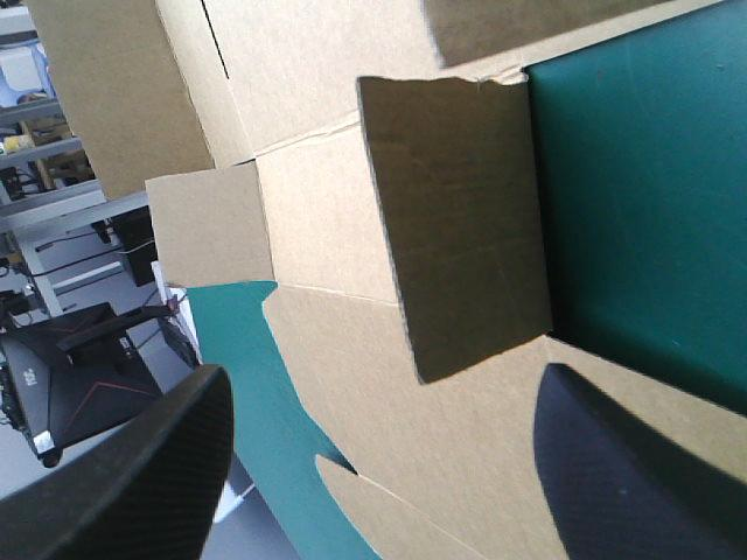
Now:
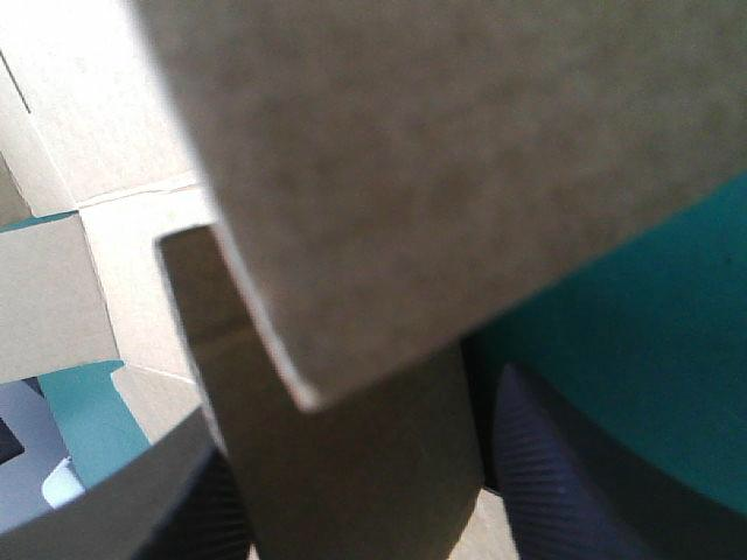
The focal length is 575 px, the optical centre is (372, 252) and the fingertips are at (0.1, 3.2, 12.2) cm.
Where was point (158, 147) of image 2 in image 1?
[326, 97]
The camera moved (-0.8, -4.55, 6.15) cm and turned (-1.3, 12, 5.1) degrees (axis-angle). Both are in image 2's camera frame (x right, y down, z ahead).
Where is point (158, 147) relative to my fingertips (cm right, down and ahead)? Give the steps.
Match in image 1: (326, 97)
Lens distortion: small
With the camera's turn undone = (326, 97) rotated by (1.3, -12, -5.1) degrees = (185, 86)
Parallax in y = 86 - 147 = -61 px
Pixels from centre = 86 - 252 = -166 px
Depth = (focal length · move down - pixels from centre · move ahead) / parallax = (575 · (-4.55) - (-166) · 6.15) / (-61) = (-2616.25 - (-1020.9)) / (-61) = -1595.35 / (-61) = 26.2 cm
Right of the camera = (x - centre x) · depth / focal length = (158 - 372) · 26.2 / 575 = -9.8 cm
Down from the camera = (y - centre y) · depth / focal length = (147 - 252) · 26.2 / 575 = -4.8 cm
Offset = (right, down, depth) - fingertips = (-9.8, -4.8, 26.2) - (0.1, 3.2, 12.2) = (-9.9, -8.0, 14.0) cm
Between the fingers? no
